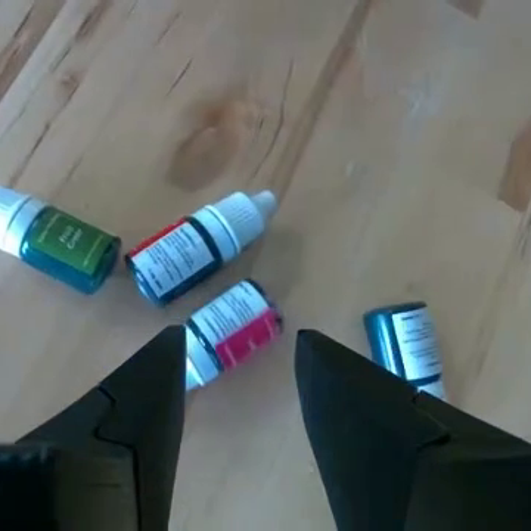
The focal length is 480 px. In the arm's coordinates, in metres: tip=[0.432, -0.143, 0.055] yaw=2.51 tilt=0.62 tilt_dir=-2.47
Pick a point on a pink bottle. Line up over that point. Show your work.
Pink bottle: at (227, 328)
Where the gripper would land: (227, 358)
Offset right in the image ≈ -0.001 m
Offset up in the image ≈ 0.008 m
Image right, in the arm's axes = (cos(yaw), sin(yaw)) = (cos(2.51), sin(2.51)) = (-0.807, 0.590)
Image up, in the arm's axes = (-sin(yaw), cos(yaw)) = (-0.590, -0.807)
Move = offset right * image right + offset up * image up = -0.001 * (-0.807, 0.590) + 0.008 * (-0.590, -0.807) = (-0.004, -0.007) m
Goal = tip + move = (0.432, -0.143) + (-0.004, -0.007) = (0.428, -0.150) m
Length of the move = sqrt((-0.004)^2 + (-0.007)^2) = 0.008 m
Already lined up (within 0.02 m)? 0.008 < 0.02, so yes
